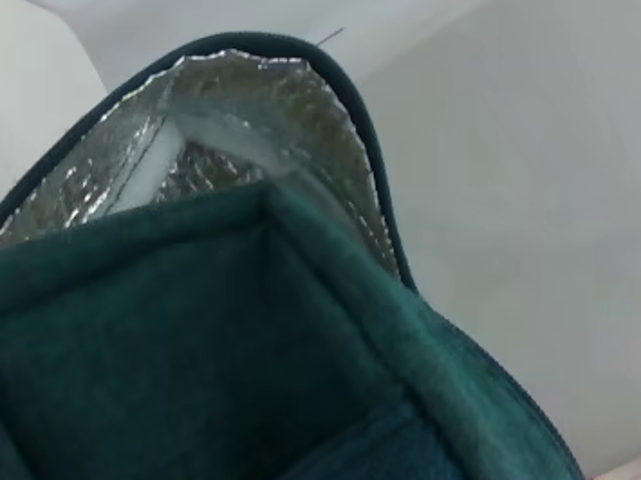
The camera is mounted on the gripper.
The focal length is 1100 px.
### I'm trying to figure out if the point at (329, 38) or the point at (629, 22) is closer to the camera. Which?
the point at (329, 38)

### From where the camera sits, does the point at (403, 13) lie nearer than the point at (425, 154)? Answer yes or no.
yes

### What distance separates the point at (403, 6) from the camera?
around 4.2 feet

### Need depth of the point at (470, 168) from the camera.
around 5.1 feet

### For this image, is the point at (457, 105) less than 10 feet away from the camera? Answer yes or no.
yes

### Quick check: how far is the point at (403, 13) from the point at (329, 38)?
around 0.4 feet

